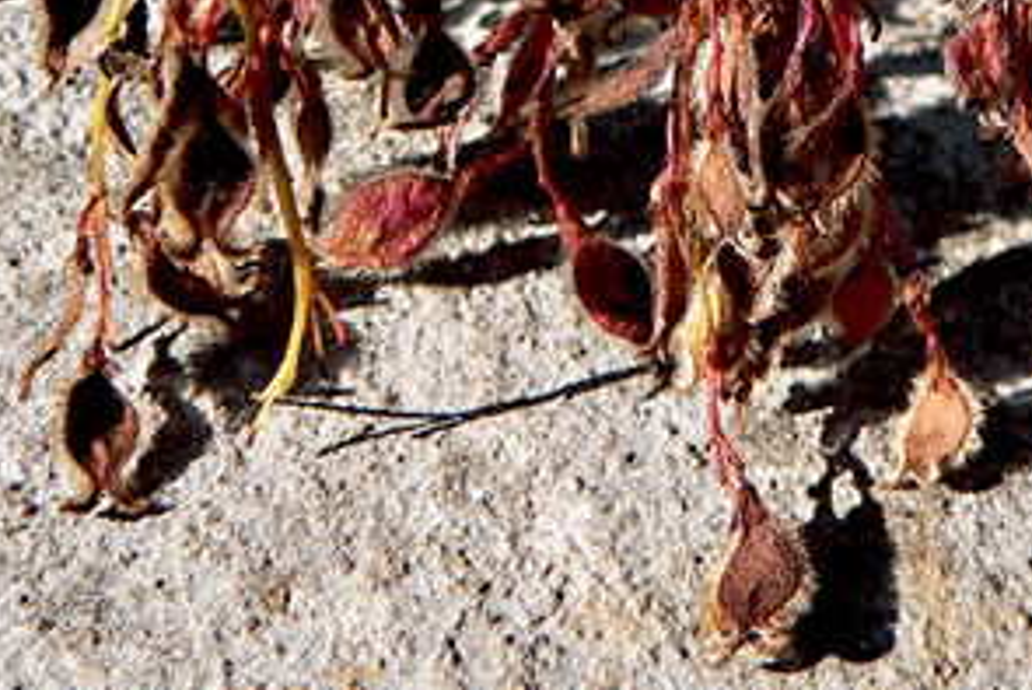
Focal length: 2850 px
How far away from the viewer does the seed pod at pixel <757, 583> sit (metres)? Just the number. 0.182
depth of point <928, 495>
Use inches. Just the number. 7.7
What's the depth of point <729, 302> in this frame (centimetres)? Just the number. 18.1
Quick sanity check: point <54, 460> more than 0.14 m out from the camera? Yes
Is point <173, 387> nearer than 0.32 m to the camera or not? Yes
